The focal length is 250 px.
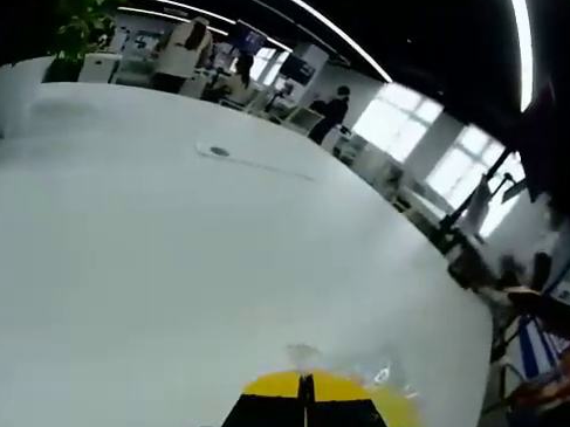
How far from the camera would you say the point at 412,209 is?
209.1cm

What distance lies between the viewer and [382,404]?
0.497ft

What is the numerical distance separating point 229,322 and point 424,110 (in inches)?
212.52

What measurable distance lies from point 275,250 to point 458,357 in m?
0.32

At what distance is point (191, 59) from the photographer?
204.1 centimetres

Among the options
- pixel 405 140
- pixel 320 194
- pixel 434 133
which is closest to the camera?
pixel 320 194

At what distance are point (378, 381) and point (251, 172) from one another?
37.9 centimetres

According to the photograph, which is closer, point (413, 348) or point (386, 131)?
point (413, 348)

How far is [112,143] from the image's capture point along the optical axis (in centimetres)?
30.4

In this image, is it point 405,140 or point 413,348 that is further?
point 405,140

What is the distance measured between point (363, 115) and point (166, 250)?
223.99 inches

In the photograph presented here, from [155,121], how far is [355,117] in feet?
17.90

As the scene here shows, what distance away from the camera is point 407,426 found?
13.6cm

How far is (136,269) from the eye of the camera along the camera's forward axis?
16.4 centimetres

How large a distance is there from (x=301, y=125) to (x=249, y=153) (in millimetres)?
2781

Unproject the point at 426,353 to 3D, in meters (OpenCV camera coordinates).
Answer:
(0.178, 0.171, 0.237)

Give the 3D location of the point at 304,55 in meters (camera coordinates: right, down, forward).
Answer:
(0.370, -3.895, 5.143)

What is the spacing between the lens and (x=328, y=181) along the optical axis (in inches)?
25.83

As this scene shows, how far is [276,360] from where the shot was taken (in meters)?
0.16

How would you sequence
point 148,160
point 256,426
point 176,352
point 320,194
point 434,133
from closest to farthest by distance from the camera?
point 256,426 → point 176,352 → point 148,160 → point 320,194 → point 434,133

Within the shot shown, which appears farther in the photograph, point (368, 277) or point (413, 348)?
point (368, 277)

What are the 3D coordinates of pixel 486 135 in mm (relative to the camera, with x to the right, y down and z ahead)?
(3588, -1670, 3298)

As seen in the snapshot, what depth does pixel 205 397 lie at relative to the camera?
0.363ft
